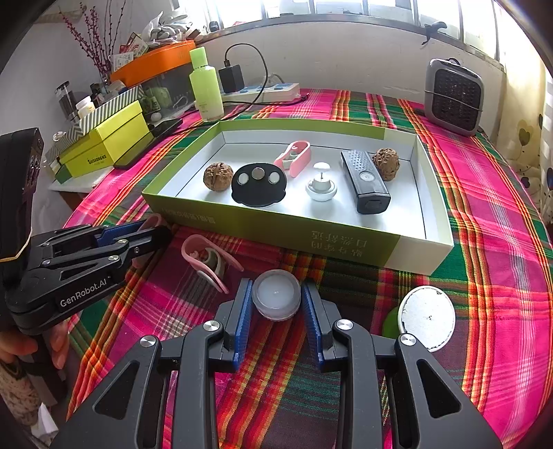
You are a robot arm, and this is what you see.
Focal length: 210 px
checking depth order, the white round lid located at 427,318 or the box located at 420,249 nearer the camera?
It's the white round lid.
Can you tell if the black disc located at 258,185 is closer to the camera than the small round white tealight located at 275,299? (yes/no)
no
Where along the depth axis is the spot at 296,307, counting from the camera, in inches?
The spot at 296,307 sits about 4.3in away.
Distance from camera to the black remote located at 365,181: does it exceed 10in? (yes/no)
no
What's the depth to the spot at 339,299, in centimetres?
Estimated at 12.0cm.
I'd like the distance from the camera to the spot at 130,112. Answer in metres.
0.346m from the camera.
